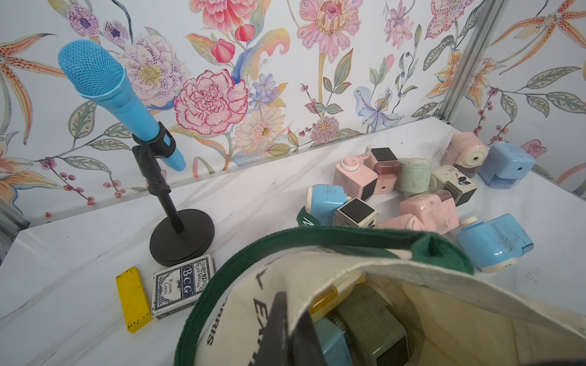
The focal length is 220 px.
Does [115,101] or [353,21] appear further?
[353,21]

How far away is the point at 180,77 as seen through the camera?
0.419 meters

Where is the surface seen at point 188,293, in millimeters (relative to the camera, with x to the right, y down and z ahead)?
(-155, 152, 332)

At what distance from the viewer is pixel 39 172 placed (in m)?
0.427

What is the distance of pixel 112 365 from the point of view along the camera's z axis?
0.287 metres

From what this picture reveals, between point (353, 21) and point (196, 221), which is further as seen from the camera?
point (353, 21)

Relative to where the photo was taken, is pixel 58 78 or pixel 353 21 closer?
pixel 58 78

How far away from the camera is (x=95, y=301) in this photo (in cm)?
34.1

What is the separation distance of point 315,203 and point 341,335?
0.181m

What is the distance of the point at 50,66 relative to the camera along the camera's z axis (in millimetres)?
346

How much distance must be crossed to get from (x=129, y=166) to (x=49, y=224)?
17.4 cm

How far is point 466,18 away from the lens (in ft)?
1.942

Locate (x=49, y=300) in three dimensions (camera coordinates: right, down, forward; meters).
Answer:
(-0.374, 0.170, 0.341)

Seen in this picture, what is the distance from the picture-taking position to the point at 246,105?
0.499m

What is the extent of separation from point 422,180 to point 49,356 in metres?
0.626

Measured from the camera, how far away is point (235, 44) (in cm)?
42.2

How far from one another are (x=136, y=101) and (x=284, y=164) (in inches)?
13.78
